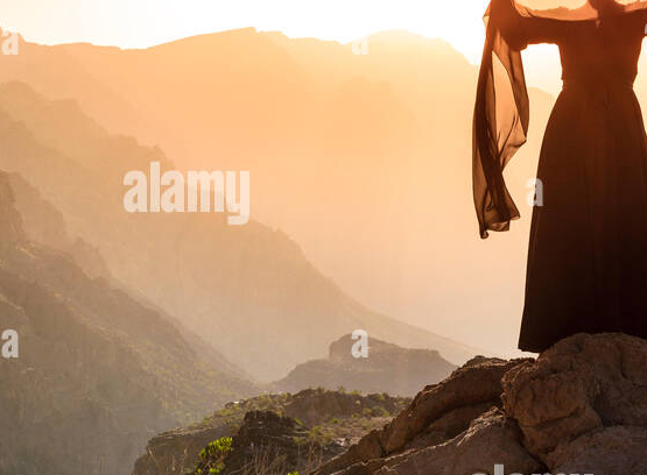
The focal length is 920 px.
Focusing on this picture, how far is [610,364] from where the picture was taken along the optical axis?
338 inches

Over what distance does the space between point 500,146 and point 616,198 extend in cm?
133

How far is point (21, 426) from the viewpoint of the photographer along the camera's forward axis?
2719 inches

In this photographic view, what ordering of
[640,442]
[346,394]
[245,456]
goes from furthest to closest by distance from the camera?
[346,394], [245,456], [640,442]

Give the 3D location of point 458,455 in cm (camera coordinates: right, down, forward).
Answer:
(118, 195, 847)

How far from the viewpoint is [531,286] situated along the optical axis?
30.2ft

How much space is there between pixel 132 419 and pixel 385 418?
58615 millimetres

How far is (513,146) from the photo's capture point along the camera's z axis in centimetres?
975

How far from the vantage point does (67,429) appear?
237 feet

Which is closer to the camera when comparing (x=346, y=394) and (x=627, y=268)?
(x=627, y=268)

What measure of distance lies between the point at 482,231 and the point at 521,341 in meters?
1.44

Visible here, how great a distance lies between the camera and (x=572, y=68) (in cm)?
910

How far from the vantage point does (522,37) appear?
360 inches

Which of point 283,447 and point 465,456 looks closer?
point 465,456

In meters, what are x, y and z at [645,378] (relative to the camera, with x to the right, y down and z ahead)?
(2.74, 1.23, 8.48)

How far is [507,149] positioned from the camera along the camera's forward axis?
972 centimetres

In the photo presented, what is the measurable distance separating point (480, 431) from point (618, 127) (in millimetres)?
3039

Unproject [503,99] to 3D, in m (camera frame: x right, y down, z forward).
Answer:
(1.75, -1.37, 9.58)

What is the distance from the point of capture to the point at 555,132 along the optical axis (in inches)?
355

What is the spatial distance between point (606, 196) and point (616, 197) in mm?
89

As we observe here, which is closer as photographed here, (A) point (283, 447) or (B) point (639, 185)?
(B) point (639, 185)

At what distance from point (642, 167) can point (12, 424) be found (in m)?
67.0

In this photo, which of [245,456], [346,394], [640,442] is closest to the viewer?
[640,442]
